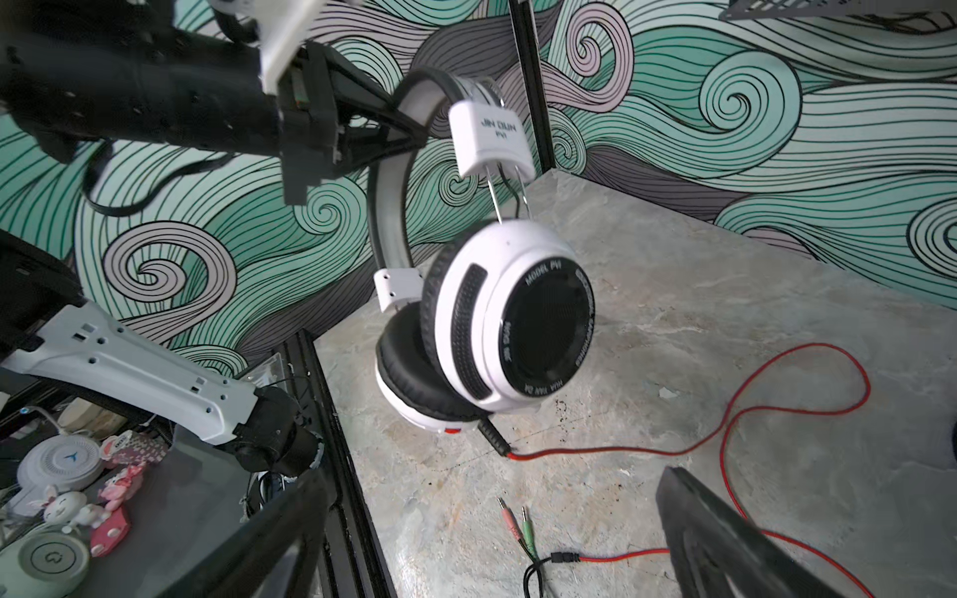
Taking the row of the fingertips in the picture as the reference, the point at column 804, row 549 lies below it.
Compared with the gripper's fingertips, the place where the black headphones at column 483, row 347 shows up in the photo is higher.
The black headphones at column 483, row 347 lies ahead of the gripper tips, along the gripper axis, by 66 mm.
